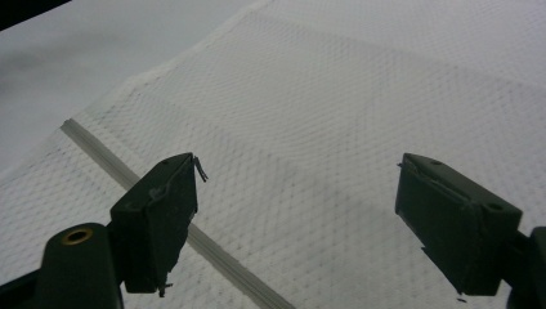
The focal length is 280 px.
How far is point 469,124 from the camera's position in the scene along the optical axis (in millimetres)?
200

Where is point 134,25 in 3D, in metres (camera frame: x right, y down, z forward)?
(-0.174, -0.163, 0.351)

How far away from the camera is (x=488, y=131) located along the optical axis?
0.19 m

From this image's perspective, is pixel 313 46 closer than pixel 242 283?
No

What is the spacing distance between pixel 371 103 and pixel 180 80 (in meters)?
0.17

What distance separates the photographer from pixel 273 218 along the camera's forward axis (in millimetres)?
173

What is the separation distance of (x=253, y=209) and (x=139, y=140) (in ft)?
0.37

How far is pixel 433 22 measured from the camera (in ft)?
0.94

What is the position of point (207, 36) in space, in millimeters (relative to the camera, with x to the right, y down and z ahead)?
(-73, -133, 315)

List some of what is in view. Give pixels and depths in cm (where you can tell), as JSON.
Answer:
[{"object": "zipper strip", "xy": [103, 155], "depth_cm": 21.8}, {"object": "mesh", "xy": [335, 129]}]

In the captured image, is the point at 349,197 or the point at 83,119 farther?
the point at 83,119

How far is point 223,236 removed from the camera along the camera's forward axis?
0.17m

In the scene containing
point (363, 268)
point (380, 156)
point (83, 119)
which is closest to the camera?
point (363, 268)

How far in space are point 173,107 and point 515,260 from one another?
0.783ft

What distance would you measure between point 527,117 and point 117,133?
31.2 centimetres

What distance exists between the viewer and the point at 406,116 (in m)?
0.21

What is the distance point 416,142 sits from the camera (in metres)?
0.20

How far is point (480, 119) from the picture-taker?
202 millimetres
